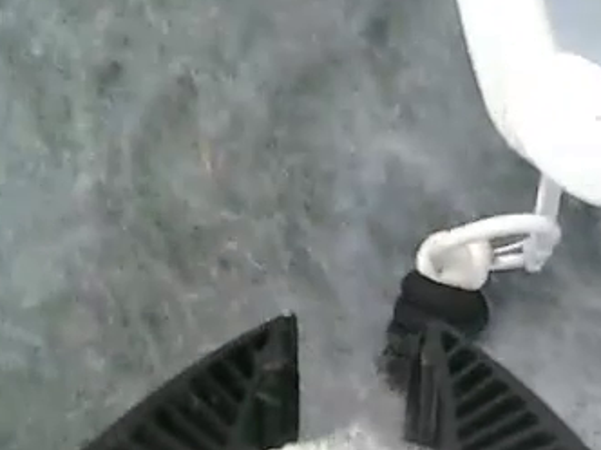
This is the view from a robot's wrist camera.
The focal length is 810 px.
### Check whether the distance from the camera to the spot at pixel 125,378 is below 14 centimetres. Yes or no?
No.

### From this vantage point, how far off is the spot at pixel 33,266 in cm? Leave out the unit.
17.0

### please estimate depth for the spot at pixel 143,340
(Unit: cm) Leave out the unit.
17.0

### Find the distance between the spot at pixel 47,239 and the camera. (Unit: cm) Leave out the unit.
16.9

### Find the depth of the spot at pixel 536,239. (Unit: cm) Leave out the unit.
15.1

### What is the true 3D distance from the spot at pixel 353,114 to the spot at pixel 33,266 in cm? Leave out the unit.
7.2

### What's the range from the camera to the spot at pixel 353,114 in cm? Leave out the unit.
15.4

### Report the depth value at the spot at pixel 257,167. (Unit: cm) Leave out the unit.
15.9

